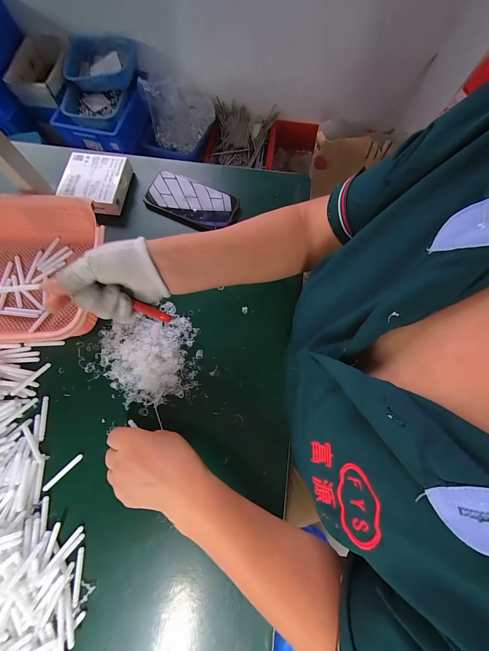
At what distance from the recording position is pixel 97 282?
0.272 metres

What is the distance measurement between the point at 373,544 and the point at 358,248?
21.4 cm

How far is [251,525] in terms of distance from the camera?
25.9cm

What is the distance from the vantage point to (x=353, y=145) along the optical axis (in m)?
0.705

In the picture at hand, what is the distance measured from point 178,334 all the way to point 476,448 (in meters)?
0.338

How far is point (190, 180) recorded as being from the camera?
0.448 meters

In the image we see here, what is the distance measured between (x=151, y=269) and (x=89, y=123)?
117.9 cm

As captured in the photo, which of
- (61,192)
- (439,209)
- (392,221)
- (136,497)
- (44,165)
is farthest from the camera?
(44,165)

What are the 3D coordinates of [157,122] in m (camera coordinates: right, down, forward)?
(-0.372, -0.872, 1.073)

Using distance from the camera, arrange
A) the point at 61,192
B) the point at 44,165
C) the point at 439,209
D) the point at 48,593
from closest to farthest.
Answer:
the point at 439,209
the point at 48,593
the point at 61,192
the point at 44,165

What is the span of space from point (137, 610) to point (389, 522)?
1.124 feet

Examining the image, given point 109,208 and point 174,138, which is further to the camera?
point 174,138

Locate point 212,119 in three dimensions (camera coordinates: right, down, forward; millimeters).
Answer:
(-143, -937, 1137)

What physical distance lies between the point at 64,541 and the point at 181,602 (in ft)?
0.538

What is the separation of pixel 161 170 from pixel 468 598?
591 millimetres

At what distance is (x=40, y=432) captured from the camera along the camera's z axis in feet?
1.143

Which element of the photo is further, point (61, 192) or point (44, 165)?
point (44, 165)

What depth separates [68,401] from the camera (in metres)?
0.363

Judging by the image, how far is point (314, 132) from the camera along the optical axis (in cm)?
134.0

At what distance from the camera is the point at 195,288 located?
1.022ft

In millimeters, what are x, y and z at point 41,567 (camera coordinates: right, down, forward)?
(-242, 290, 299)

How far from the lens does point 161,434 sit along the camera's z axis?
0.957ft
